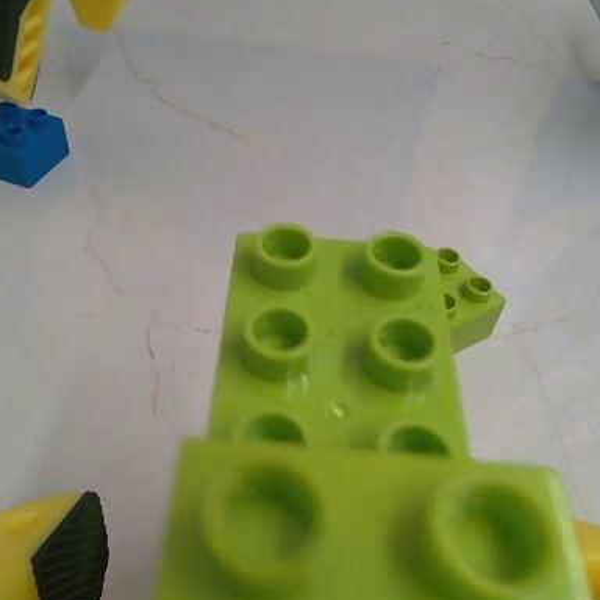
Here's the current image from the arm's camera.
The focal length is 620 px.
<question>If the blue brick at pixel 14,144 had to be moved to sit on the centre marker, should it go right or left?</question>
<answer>right</answer>
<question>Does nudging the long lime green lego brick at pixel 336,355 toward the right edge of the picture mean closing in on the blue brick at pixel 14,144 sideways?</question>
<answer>no</answer>
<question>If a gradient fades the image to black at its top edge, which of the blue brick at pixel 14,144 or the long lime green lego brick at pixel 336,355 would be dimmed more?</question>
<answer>the blue brick</answer>
